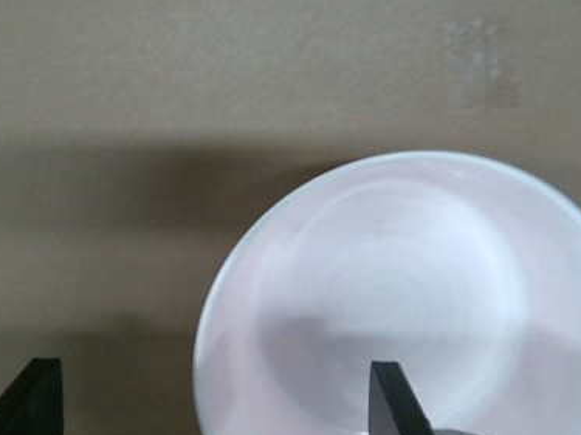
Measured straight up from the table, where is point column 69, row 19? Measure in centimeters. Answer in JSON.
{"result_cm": 0.0}
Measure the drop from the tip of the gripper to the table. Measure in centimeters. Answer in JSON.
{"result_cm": 4.0}
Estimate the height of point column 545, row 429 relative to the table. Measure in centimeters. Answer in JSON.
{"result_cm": 2.4}
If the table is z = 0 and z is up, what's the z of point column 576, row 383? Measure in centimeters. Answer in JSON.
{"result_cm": 2.7}
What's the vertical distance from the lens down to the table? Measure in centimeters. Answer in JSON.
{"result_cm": 19.8}
